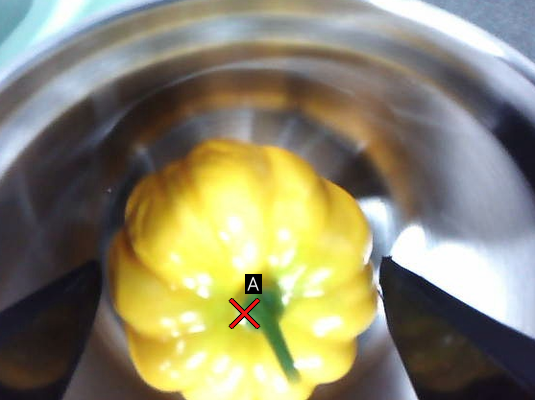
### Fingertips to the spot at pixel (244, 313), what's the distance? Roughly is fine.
around 19 millimetres

